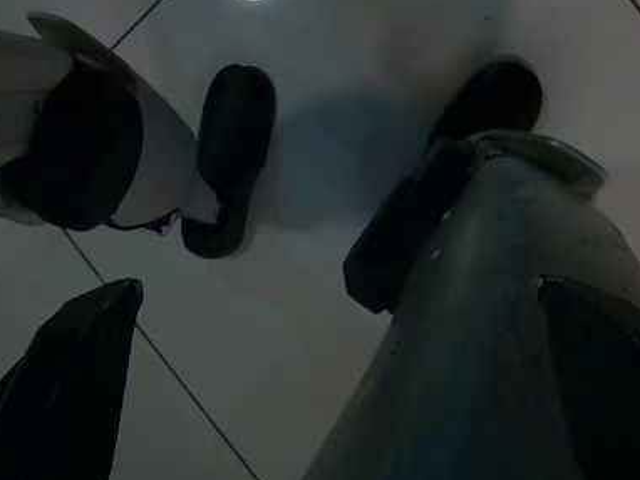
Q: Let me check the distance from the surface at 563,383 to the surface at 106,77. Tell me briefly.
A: Around 27.9 cm, point to point.
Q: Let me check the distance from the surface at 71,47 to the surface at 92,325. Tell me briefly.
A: Around 26.8 cm, point to point.
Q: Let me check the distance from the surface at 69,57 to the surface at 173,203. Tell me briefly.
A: Around 15.9 cm, point to point.
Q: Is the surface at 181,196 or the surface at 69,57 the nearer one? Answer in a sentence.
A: The surface at 69,57 is closer.
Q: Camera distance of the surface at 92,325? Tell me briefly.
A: Roughly 9.0 cm from the viewpoint.
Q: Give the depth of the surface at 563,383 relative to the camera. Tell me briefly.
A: Roughly 10.7 cm from the viewpoint.
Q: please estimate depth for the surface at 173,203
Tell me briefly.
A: 45.5 cm.
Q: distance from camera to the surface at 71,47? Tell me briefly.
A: About 31.8 cm from the camera.
